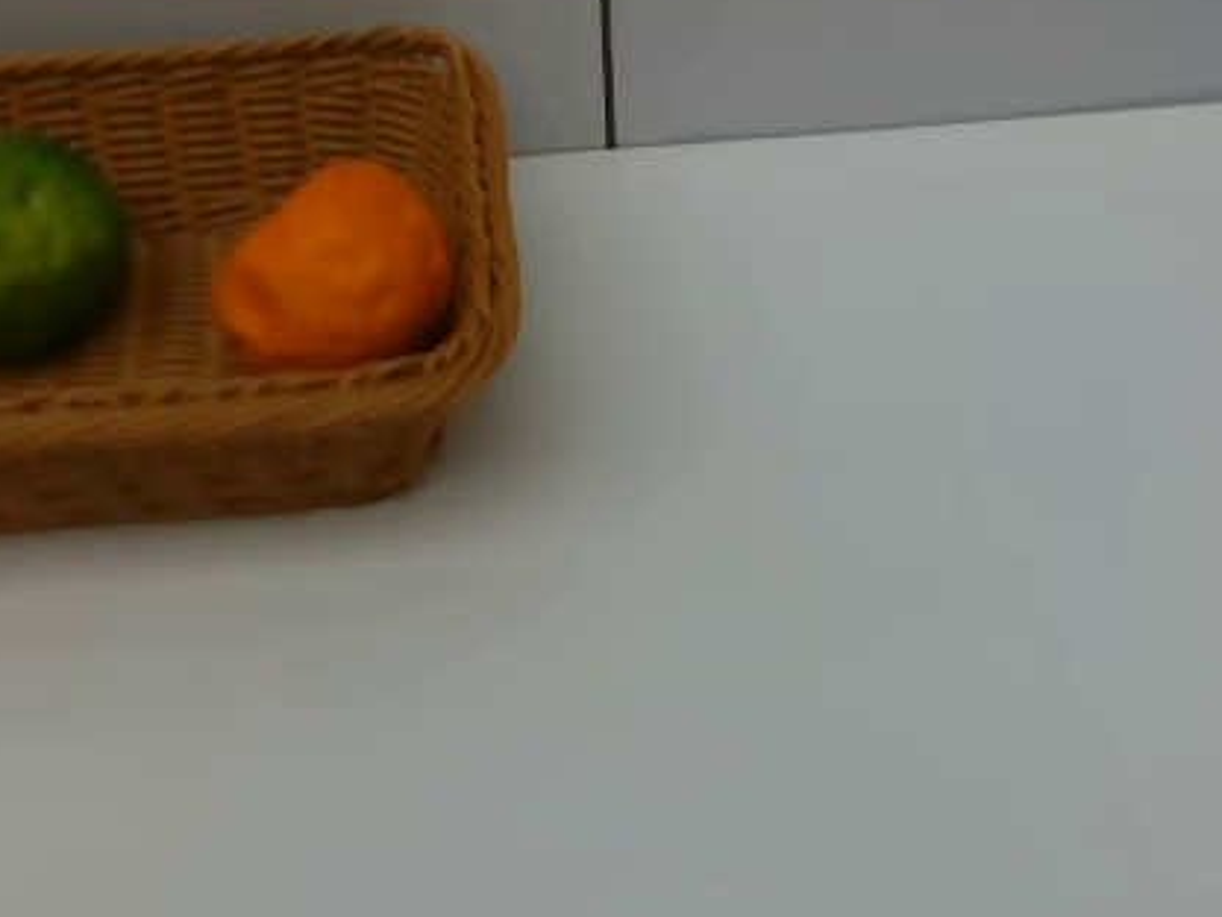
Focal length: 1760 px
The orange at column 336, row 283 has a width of 7 cm.
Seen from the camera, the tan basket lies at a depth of 49 cm.
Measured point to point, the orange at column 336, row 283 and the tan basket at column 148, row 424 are 7 cm apart.
